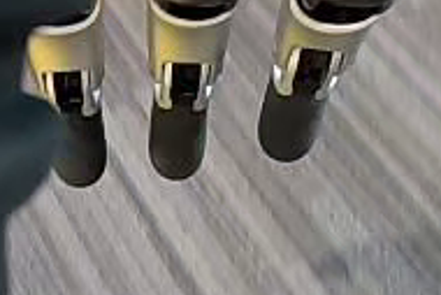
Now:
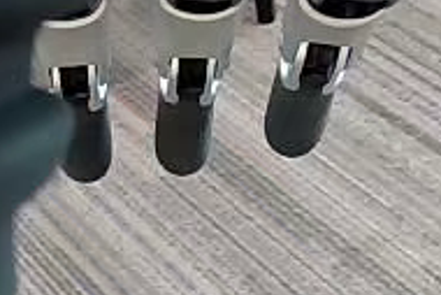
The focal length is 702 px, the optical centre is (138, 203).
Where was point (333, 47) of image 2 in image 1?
on the gripper
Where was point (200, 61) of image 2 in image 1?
on the gripper
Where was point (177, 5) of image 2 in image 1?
on the gripper
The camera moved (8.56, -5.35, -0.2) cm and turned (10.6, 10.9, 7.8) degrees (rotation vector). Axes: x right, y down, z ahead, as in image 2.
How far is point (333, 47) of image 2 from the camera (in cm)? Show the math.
Match in image 1: it moves with the camera, so can't triangulate
Depth by eye ≈ 14.5 cm
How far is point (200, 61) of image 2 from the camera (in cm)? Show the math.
Match in image 1: it moves with the camera, so can't triangulate
Depth by eye ≈ 15.1 cm
